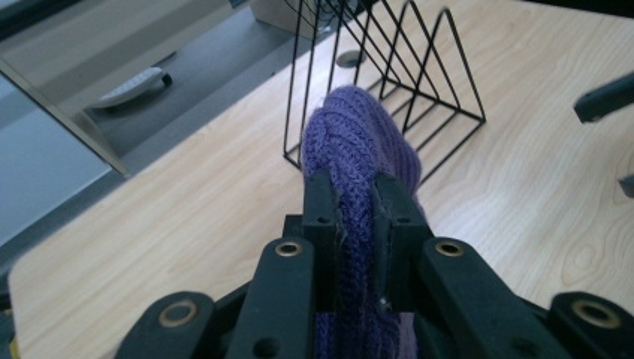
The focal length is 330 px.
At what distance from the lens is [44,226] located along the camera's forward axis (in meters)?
1.272

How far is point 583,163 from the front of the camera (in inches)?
12.69

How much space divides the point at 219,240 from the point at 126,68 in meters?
1.157

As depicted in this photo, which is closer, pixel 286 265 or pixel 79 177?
pixel 286 265

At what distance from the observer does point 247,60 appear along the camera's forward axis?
1723 millimetres

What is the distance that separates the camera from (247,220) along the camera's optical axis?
375 millimetres

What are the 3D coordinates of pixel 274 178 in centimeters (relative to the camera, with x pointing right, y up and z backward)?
(-5.3, 0.1, -40.3)

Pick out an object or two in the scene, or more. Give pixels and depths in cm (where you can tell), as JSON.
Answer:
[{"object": "rack", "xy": [388, 68]}, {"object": "hat", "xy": [358, 163], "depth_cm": 10.5}]

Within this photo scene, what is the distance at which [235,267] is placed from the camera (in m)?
0.342

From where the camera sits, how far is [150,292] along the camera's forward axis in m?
0.346

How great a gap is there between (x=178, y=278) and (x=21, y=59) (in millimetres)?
1124

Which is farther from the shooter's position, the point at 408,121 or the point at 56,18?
the point at 56,18

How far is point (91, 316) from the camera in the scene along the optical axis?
1.128 ft

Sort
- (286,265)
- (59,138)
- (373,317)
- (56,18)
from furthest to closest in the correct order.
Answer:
(59,138) > (56,18) > (373,317) > (286,265)

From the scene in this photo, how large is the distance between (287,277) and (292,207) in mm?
311

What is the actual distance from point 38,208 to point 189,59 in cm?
108.4

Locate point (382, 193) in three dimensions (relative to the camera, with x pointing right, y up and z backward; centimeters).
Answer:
(1.8, -0.4, -9.2)

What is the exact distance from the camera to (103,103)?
1619 mm
